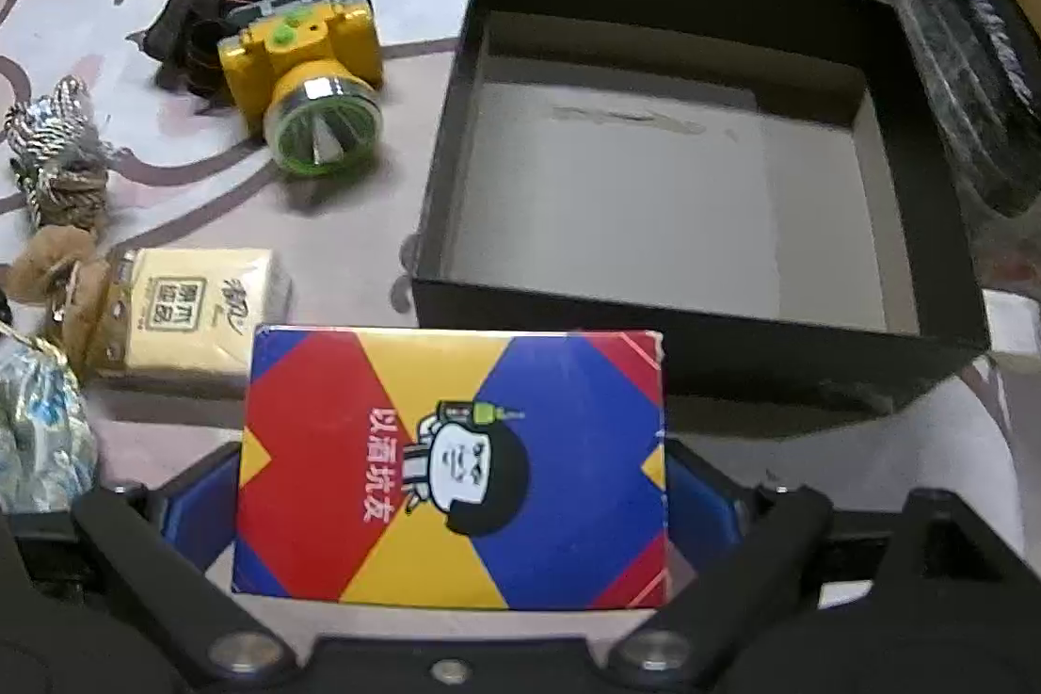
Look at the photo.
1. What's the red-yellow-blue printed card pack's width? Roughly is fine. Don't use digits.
five centimetres
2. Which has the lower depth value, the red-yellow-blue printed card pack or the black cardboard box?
the red-yellow-blue printed card pack
